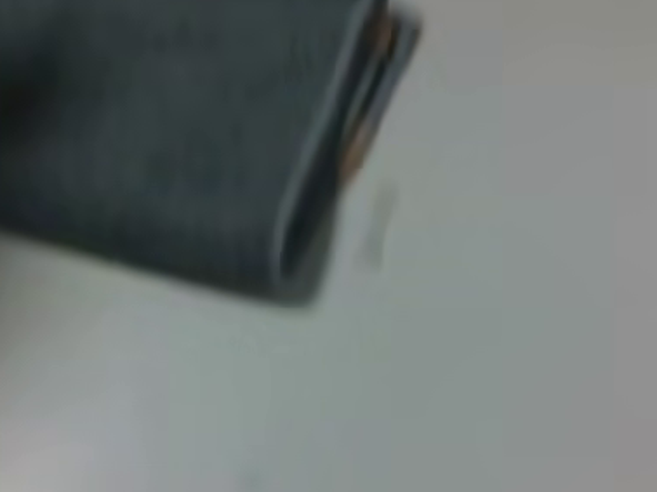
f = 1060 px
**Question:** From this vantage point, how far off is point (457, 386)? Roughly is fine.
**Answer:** around 0.43 m

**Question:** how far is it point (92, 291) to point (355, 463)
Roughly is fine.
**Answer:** around 0.13 m

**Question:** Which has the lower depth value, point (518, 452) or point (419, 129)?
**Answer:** point (518, 452)

